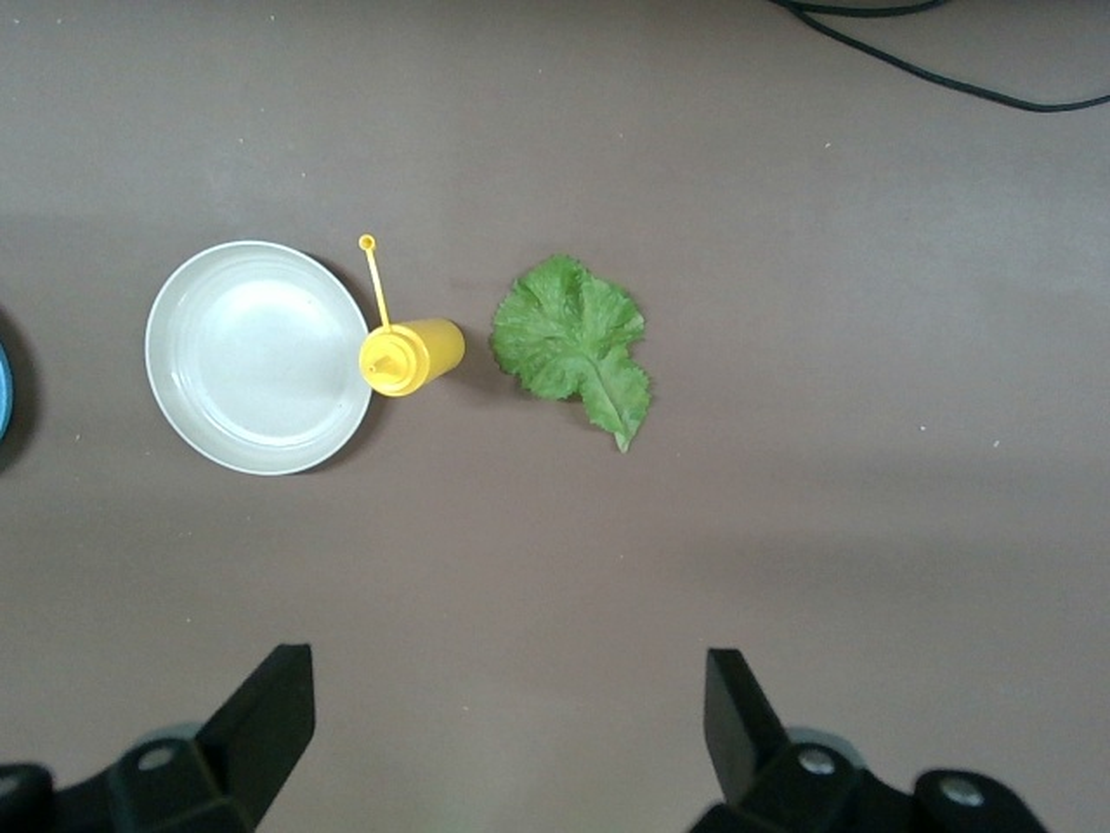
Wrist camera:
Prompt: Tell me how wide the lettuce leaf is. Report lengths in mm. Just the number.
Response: 142

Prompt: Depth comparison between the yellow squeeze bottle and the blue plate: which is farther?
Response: blue plate

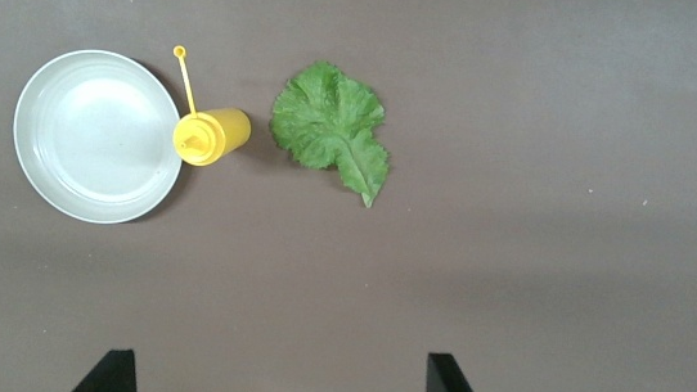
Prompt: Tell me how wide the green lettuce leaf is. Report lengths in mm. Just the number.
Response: 142

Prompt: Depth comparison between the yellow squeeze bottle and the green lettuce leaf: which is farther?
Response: green lettuce leaf

